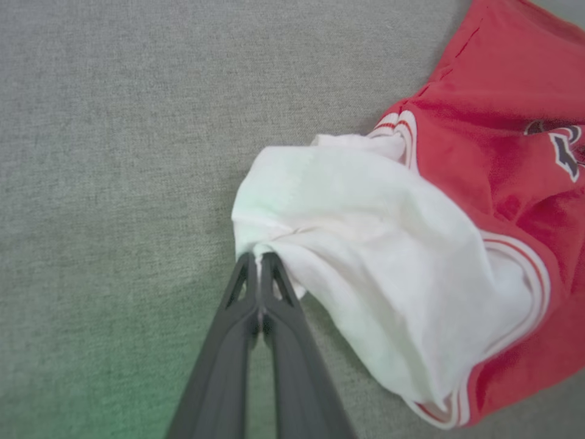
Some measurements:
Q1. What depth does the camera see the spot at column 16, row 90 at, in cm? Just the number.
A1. 12.3

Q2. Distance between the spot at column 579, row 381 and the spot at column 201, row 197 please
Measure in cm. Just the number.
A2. 18.0

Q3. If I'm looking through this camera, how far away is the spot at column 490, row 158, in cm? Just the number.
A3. 16.2

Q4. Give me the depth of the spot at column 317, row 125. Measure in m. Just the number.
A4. 0.146

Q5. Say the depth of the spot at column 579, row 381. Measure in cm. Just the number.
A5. 13.4

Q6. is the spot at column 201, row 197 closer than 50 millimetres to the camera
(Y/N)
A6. N.

